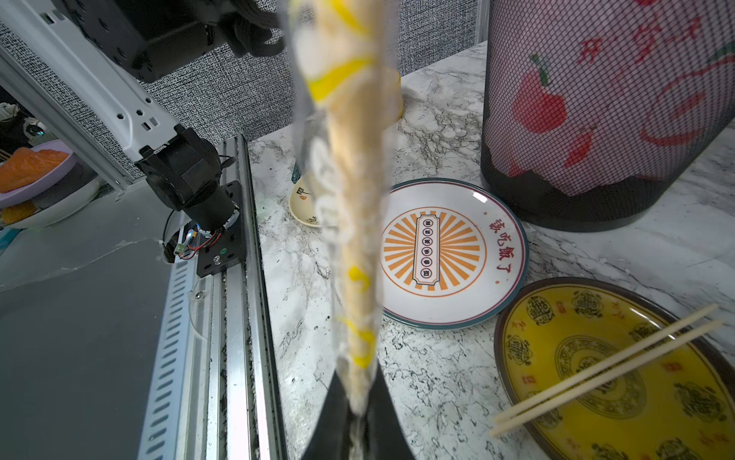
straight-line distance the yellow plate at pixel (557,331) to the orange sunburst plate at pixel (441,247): 5.1 inches.
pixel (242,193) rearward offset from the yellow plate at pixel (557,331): 10.3 inches.
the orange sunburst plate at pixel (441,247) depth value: 12.2 inches.
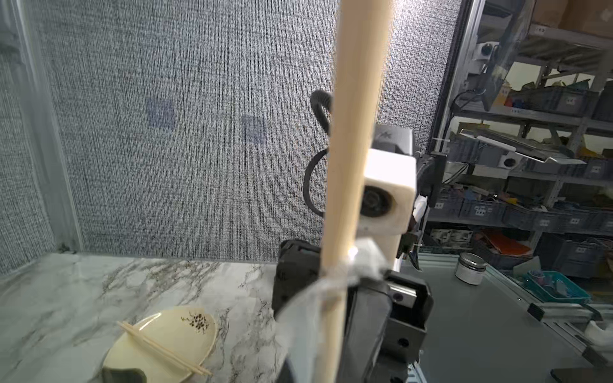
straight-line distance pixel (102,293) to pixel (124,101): 16.2 inches.
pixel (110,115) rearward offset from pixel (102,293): 4.4 inches.
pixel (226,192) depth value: 24.1 inches.
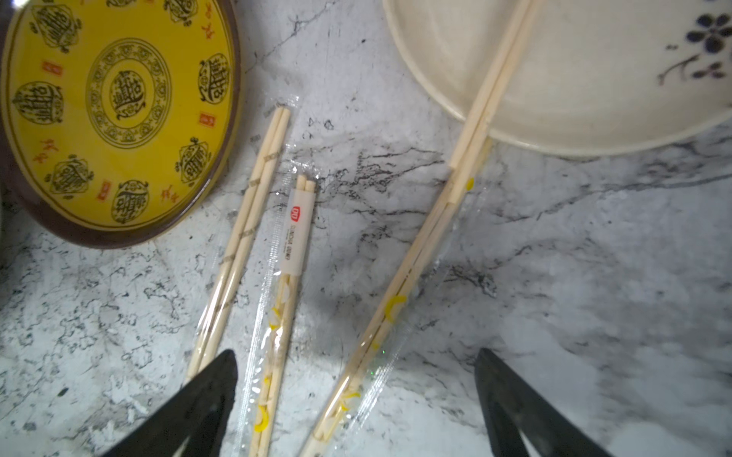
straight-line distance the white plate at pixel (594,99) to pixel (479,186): 2.1 inches.
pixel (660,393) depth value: 4.1 inches.
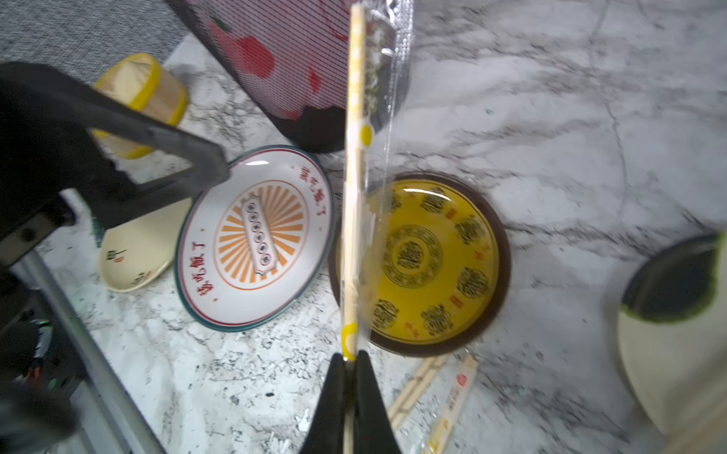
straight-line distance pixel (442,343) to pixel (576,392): 3.4 inches.
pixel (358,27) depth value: 2.7 inches.
